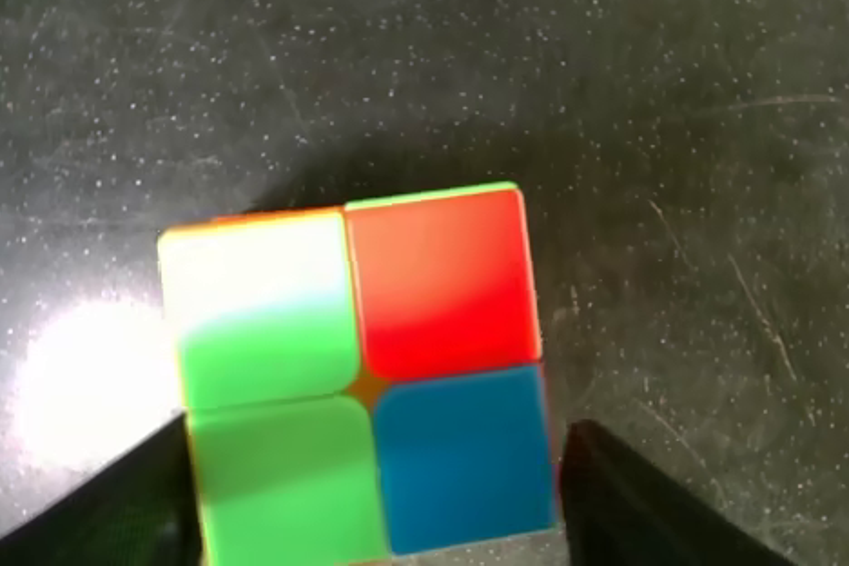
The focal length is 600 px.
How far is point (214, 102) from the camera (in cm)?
12.7
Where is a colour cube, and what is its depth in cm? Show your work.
Pixel: (352, 309)
Opposite edges: (186, 403), (539, 359)
Size in pixels = sqrt((539 - 186)**2 + (403 - 359)**2) = 356 px
True size ~ 4.8 cm
Distance from the camera = focal length * true size / size in pixels = 600 * 4.8 / 356 = 8.1 cm
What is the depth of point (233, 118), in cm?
12.7
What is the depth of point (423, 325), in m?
0.08
